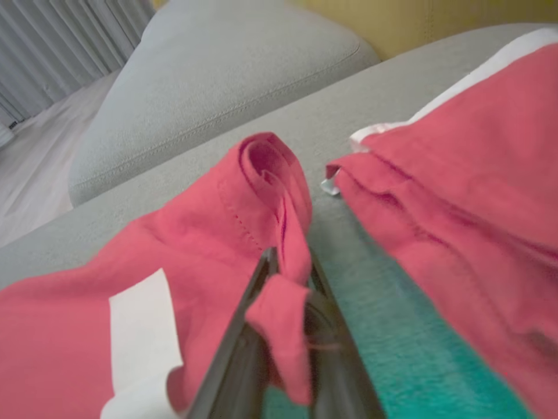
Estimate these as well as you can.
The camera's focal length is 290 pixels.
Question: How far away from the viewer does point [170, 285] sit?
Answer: 122 millimetres

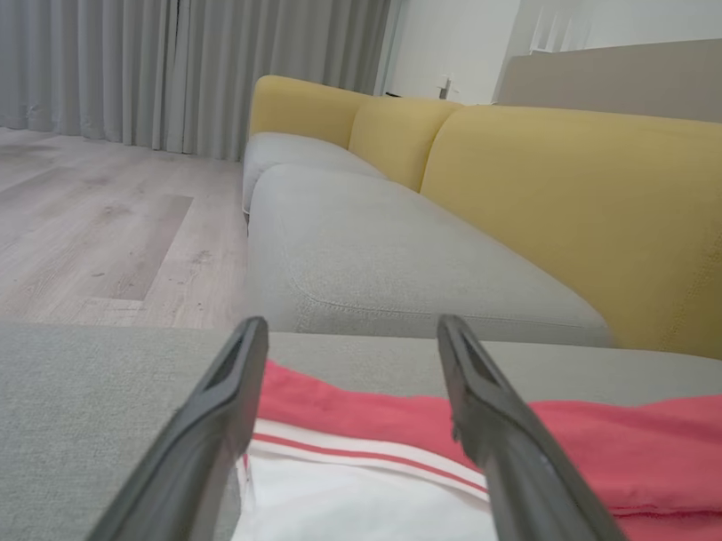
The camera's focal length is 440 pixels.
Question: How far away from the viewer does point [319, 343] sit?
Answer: 389 millimetres

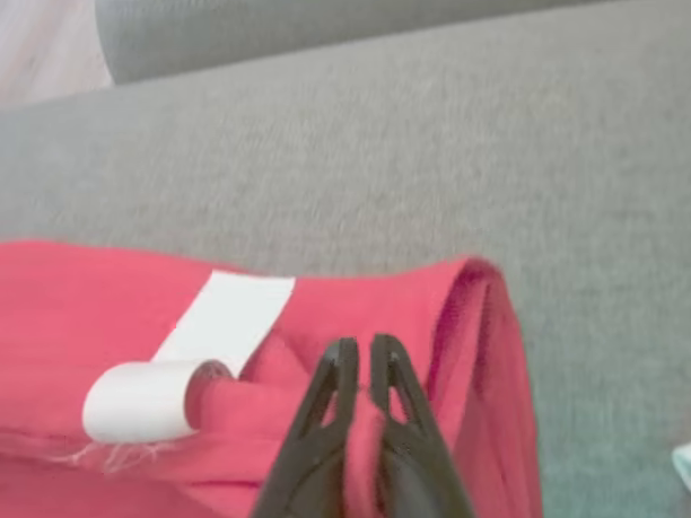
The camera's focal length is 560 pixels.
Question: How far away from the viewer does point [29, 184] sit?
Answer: 264 millimetres

